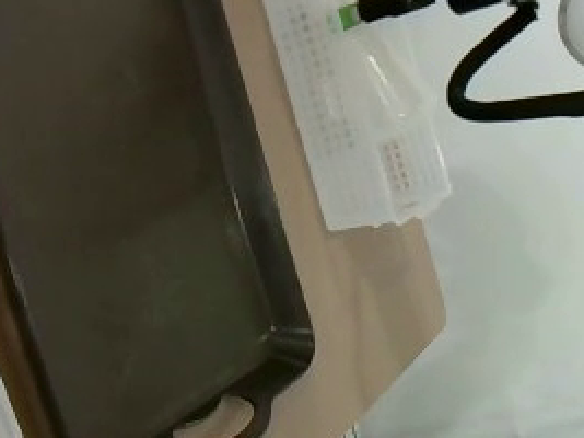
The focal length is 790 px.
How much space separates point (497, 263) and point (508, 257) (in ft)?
0.101

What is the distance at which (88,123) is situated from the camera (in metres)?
0.486

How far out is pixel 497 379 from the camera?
1.895 meters

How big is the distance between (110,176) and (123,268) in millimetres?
58

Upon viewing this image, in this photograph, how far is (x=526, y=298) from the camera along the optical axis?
71.40 inches

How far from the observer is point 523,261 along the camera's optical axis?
179.0 cm

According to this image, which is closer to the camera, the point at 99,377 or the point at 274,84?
the point at 99,377

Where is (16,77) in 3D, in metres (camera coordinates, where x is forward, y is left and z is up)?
(0.437, 0.161, 0.081)

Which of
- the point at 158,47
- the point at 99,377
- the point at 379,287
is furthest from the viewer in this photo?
the point at 379,287

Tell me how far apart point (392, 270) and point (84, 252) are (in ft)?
1.679

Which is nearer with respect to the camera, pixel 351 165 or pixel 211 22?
pixel 211 22

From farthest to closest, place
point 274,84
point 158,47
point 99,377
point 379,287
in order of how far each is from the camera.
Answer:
point 379,287
point 274,84
point 158,47
point 99,377

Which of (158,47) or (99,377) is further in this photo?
(158,47)

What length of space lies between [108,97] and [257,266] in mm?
188

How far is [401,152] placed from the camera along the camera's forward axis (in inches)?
35.73

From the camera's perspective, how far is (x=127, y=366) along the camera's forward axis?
18.38 inches

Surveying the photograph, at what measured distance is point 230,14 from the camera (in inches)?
26.99

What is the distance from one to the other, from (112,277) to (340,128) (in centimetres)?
33.0

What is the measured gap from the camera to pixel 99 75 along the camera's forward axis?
0.508 m

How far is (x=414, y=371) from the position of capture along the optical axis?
6.407 feet

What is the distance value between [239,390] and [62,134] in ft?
0.718

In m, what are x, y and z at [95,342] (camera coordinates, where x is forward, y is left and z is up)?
(0.447, 0.115, -0.070)

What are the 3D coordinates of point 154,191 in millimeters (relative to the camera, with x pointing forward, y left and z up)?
(531, 93, 18)
